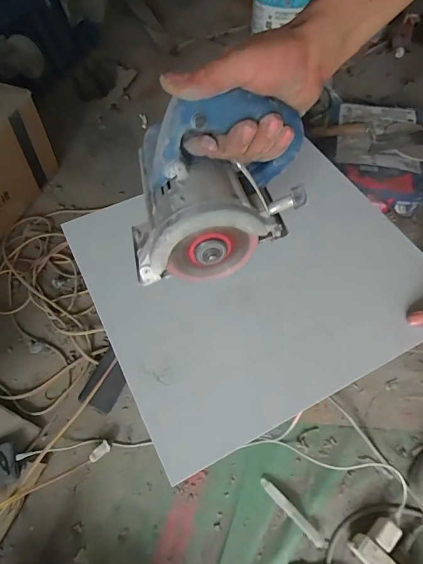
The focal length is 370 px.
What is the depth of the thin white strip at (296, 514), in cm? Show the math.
Edge pixels: (261, 478), (324, 547)
Actual size ≈ 17.5 cm
Apparent size = √((324 − 261)² + (547 − 478)²) = 93 px
Distance = focal length × actual size / apparent size = 370 × 17.5 / 93 = 69.6 cm
